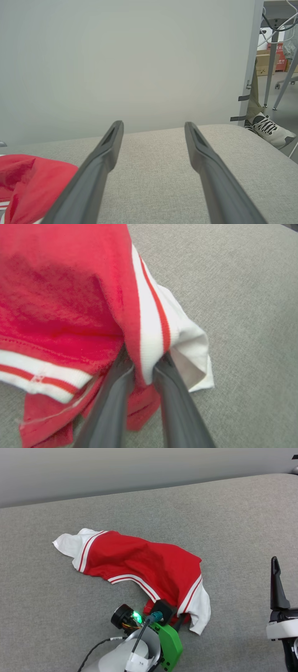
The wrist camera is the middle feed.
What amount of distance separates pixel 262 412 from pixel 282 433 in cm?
2.1

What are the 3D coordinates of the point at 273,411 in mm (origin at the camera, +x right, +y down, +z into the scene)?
(102, 62, 148)

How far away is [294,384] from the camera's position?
0.167 meters

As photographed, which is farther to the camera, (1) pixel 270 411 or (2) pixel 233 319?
(2) pixel 233 319

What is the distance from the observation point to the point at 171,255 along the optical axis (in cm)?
22.0

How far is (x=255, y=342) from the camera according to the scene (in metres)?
0.178

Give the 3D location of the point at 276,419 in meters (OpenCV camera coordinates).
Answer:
(0.103, 0.067, 0.146)

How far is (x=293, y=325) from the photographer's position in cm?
20.8

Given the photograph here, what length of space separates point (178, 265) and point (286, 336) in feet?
0.471

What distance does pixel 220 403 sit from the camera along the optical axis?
139 mm

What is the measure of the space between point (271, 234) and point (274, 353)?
28.2 centimetres

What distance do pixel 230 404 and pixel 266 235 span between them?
336 millimetres

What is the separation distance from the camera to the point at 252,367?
163 mm

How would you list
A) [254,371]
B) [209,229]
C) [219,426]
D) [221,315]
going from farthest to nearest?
[209,229] → [221,315] → [254,371] → [219,426]

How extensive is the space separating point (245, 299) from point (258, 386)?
104mm

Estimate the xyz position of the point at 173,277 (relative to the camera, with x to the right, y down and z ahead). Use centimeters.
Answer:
(2.8, -6.7, 19.8)

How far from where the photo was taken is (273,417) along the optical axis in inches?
5.74

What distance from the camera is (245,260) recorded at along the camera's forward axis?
253mm

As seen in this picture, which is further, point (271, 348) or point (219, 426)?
point (271, 348)

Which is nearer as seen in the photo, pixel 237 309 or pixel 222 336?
pixel 222 336

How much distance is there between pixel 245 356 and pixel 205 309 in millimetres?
58

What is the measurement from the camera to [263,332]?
0.188 meters

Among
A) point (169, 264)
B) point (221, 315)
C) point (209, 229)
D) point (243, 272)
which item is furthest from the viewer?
point (209, 229)
